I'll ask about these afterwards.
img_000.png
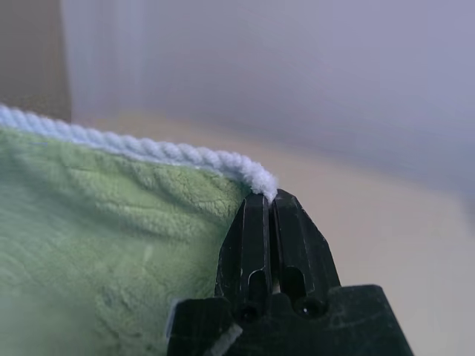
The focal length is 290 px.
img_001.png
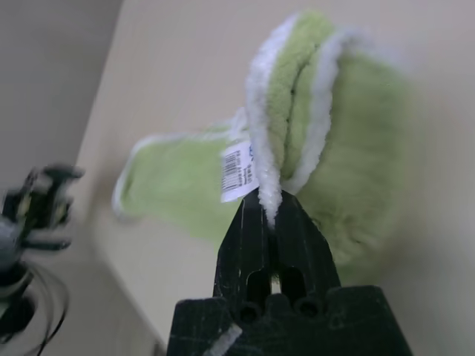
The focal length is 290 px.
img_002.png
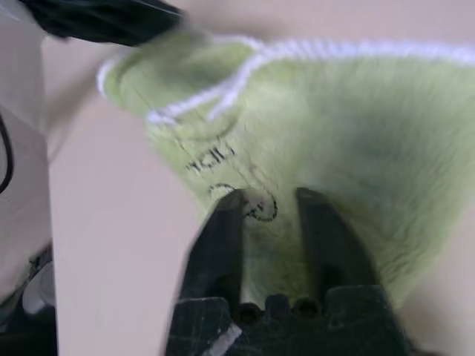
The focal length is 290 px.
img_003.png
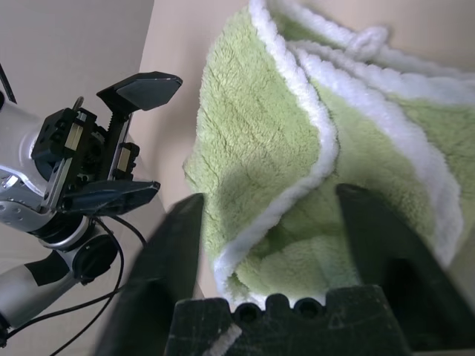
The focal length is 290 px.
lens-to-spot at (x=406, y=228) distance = 0.086 metres.
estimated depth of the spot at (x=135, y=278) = 0.077 metres.
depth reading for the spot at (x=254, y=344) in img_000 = 0.062 metres.
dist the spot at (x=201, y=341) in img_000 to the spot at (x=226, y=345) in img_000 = 0.005 metres.
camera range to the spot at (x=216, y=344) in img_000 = 0.063 metres.
